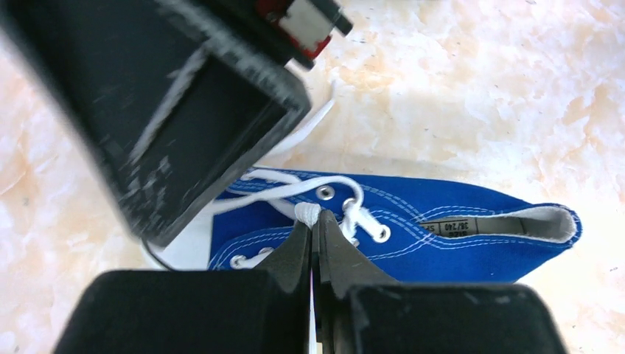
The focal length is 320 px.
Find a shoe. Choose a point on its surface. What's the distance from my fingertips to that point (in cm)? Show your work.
Where the fingertips would meet: pixel (317, 218), depth ~ 14.9 cm
Shoe: pixel (446, 231), depth ~ 17.7 cm
Forward = object depth - fingertip depth = 17.7 - 14.9 = 2.8 cm
Right of the fingertips ~ 7.2 cm
Down from the fingertips ~ 1.1 cm
Total distance = sqrt(forward**2 + right**2 + down**2) = sqrt(2.8**2 + 7.2**2 + 1.1**2) = 7.8 cm
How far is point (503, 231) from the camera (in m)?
0.178
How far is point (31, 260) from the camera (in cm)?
22.6
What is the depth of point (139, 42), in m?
0.072
